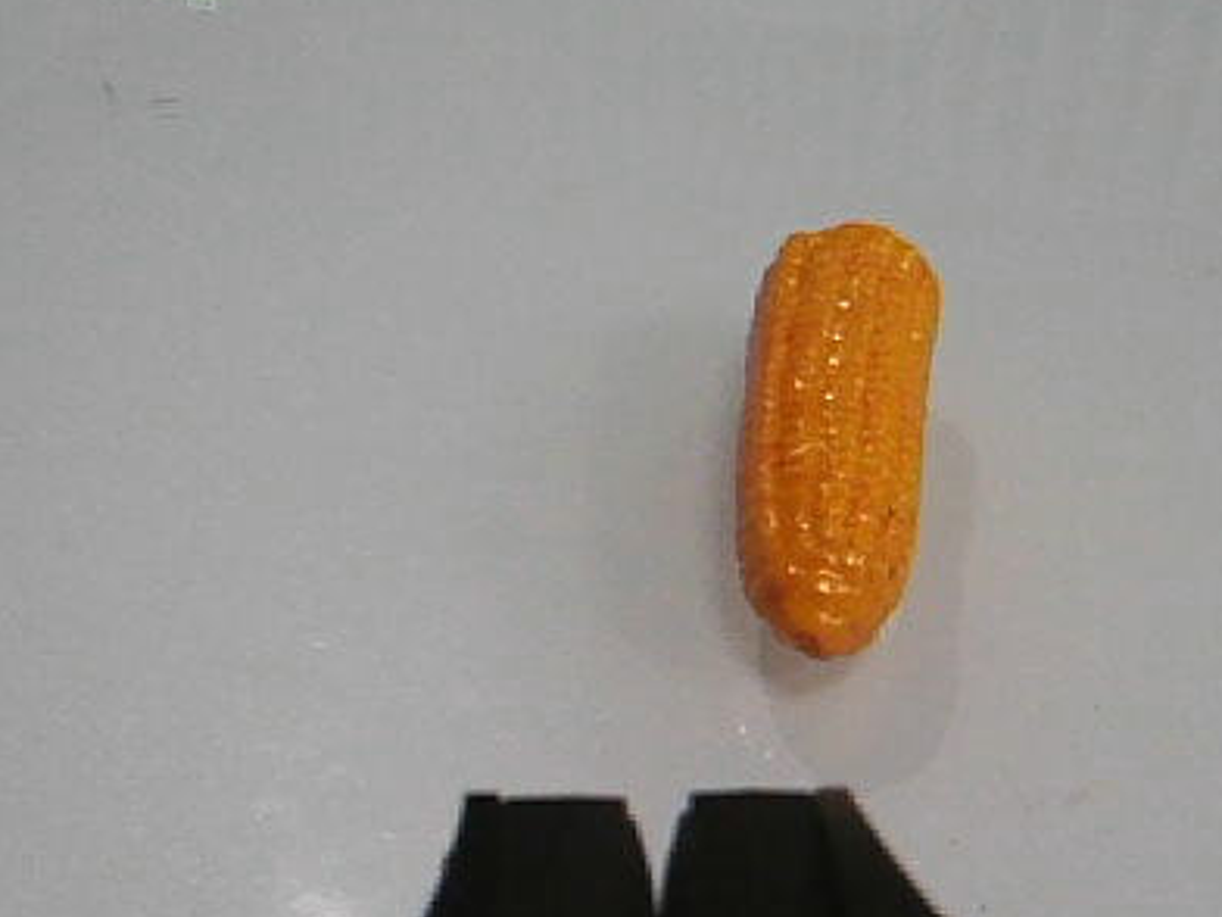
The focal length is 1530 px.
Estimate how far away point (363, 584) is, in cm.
33.8
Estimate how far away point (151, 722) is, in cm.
30.6
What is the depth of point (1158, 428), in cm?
39.4
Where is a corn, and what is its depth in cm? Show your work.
Location: (843, 335)
Opposite edges: (743, 430), (923, 448)
Span in the image = √((923 - 743)² + (448 - 430)²) = 181 px
Actual span ≈ 4.0 cm
Distance = focal length · actual span / span in the image = 1530 · 4.0 / 181 = 33.8 cm
